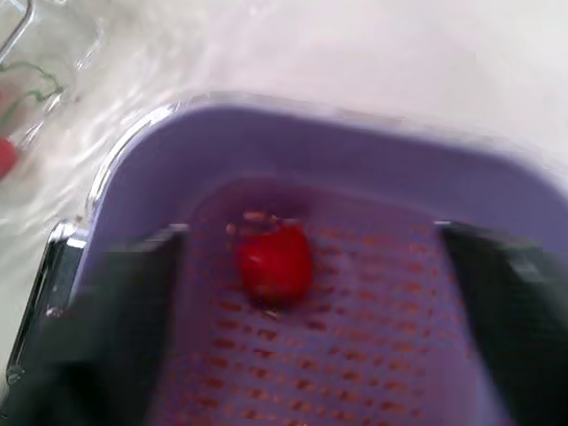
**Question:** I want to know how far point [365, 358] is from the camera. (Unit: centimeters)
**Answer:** Roughly 16 cm.

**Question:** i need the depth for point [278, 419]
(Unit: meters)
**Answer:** Roughly 0.16 m.

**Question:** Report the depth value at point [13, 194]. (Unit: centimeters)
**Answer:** Roughly 19 cm.

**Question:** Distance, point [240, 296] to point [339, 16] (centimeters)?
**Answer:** Roughly 15 cm.

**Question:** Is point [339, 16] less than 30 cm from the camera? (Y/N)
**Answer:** Y.

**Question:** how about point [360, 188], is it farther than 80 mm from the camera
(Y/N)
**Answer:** Y.

